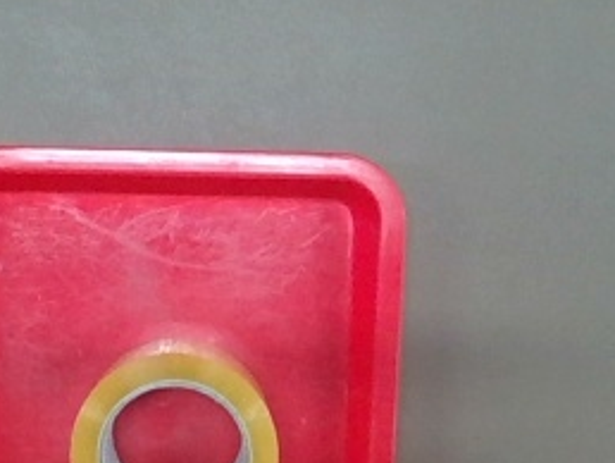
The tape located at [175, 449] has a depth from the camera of 0.529 m.
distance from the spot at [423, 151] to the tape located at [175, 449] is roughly 0.224 m
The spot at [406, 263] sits 0.540 m from the camera.
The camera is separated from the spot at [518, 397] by 0.550 m.
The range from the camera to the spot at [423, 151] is 0.539 m.
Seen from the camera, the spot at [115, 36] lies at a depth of 0.519 m.
